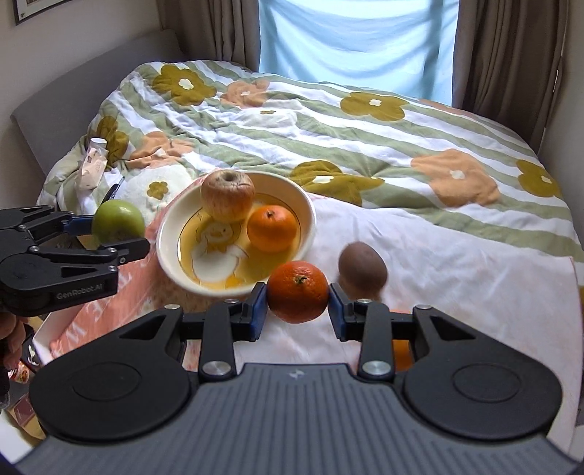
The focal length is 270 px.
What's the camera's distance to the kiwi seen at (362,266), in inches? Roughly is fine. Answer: Depth: 11 inches.
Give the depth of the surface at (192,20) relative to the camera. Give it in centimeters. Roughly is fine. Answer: I'd say 118 centimeters.
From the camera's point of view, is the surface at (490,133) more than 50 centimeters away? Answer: Yes
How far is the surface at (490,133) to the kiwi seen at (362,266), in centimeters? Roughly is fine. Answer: I'd say 103 centimeters.
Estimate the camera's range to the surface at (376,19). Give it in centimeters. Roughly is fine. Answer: I'd say 107 centimeters.
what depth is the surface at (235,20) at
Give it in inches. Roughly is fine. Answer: 46 inches, roughly.
